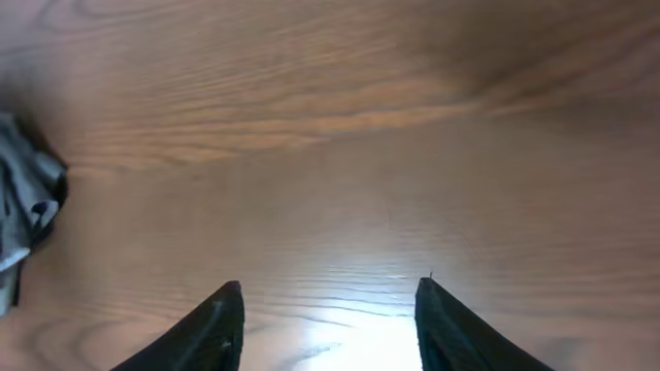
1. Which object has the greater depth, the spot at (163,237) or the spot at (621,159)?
The spot at (163,237).
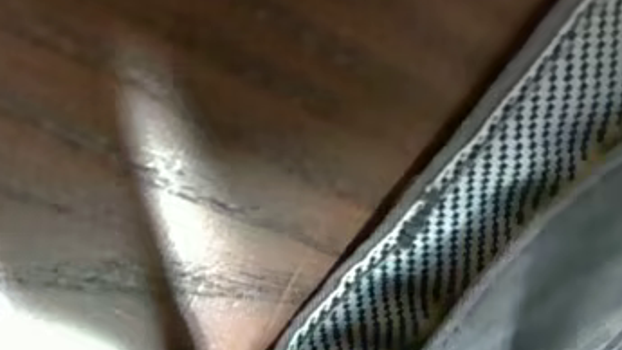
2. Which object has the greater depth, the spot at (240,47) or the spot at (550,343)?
The spot at (550,343).
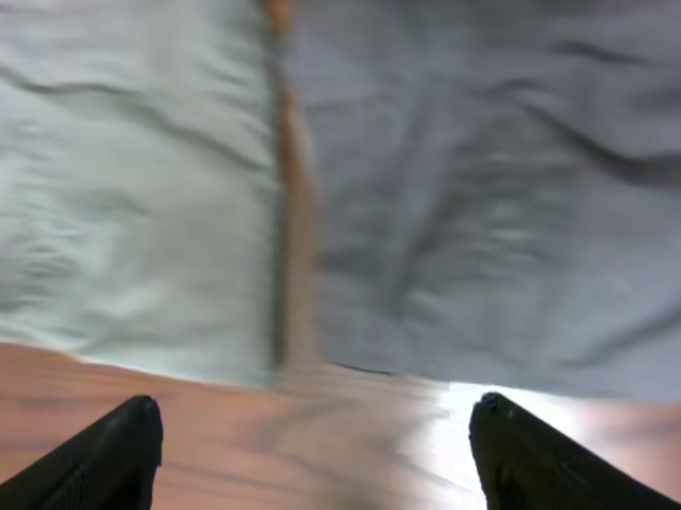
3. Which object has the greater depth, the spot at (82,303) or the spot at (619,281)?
The spot at (82,303).
